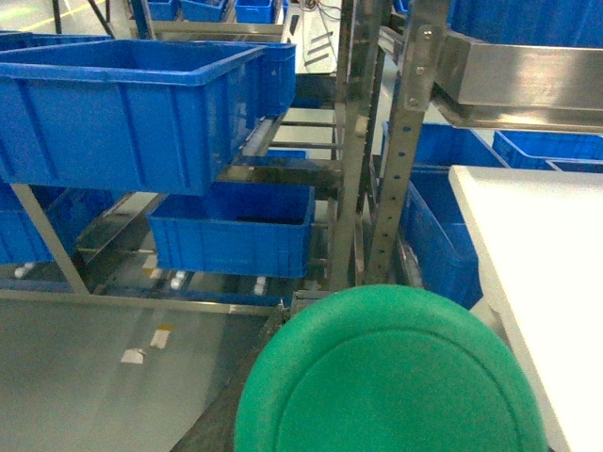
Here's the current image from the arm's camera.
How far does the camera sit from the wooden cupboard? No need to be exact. I can't answer that: there isn't a wooden cupboard in the photo.
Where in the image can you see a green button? <391, 378>
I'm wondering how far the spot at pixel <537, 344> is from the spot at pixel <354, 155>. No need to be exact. 428 mm
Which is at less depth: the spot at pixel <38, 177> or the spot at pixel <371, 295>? The spot at pixel <371, 295>
